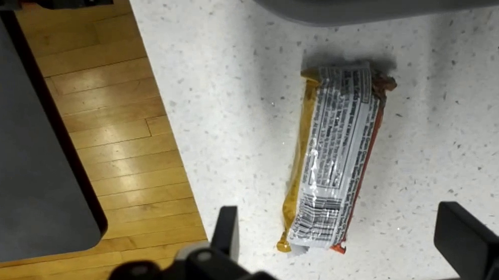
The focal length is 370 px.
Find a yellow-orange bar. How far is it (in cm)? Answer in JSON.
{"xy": [333, 161], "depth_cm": 20.3}
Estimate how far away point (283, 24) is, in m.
0.197
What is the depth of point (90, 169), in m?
1.233
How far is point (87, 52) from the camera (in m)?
1.064
